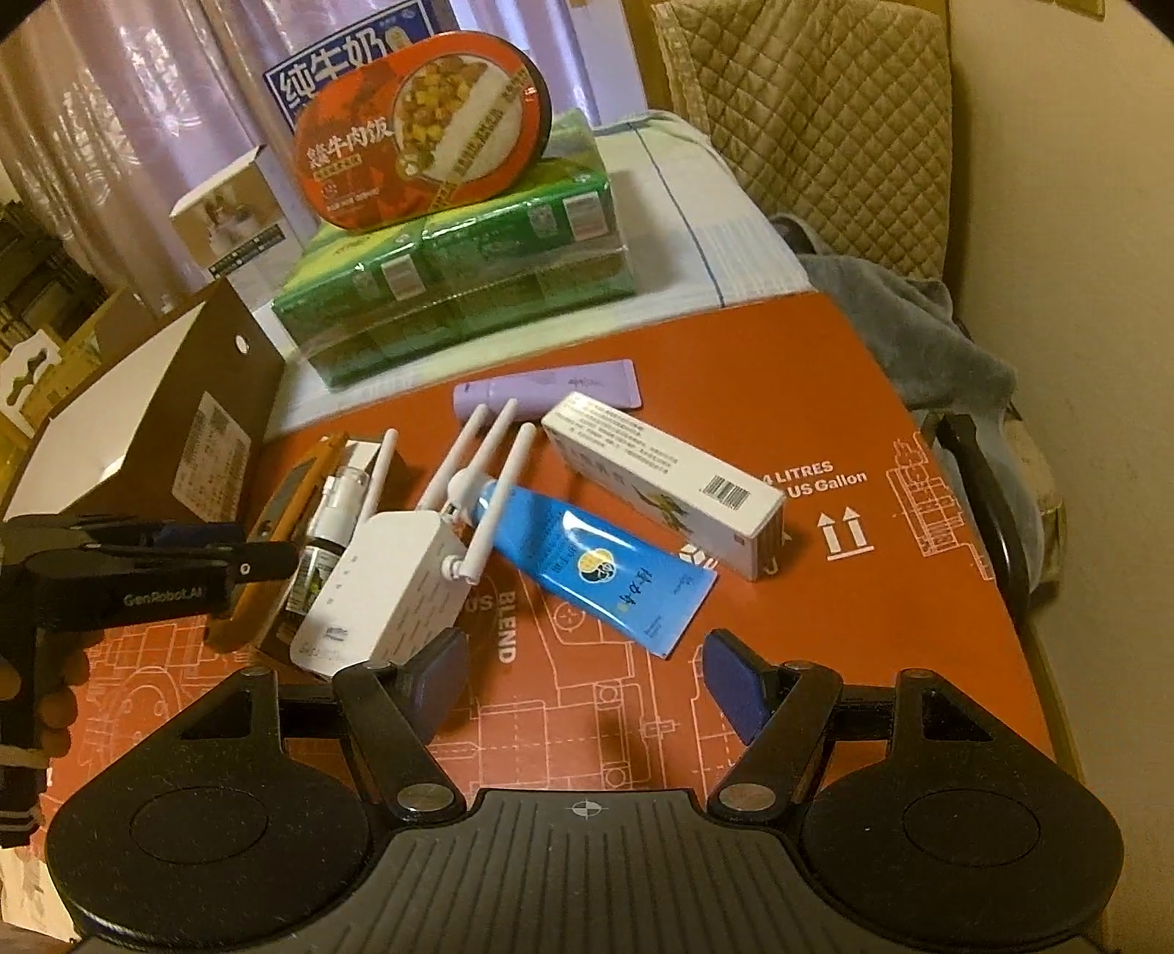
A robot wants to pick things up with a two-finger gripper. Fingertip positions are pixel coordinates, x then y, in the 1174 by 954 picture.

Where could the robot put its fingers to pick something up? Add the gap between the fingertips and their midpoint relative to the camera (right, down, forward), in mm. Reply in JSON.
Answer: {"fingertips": [[640, 563], [740, 462]], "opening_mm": 73, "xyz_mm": [50, 2, 256]}

